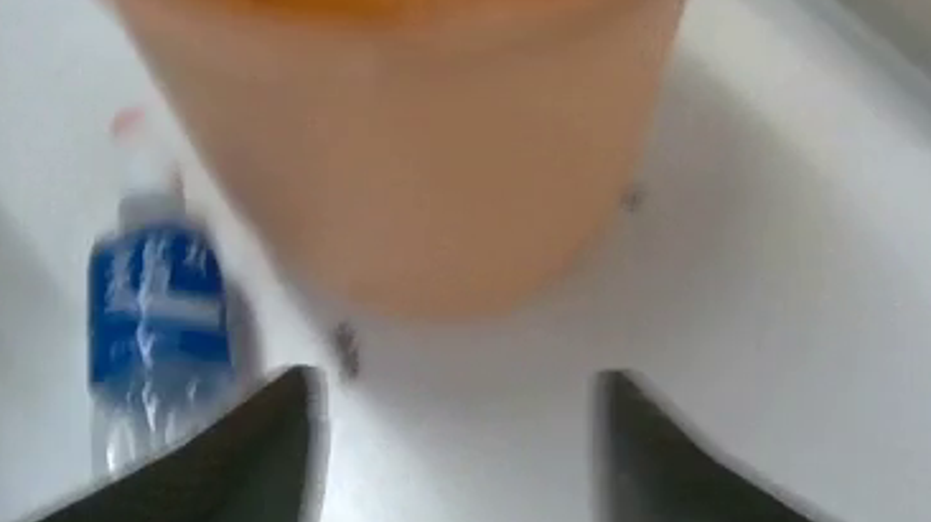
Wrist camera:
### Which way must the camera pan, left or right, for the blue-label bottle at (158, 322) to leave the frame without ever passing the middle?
Right

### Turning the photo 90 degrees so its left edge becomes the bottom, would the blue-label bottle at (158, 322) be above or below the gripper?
Below

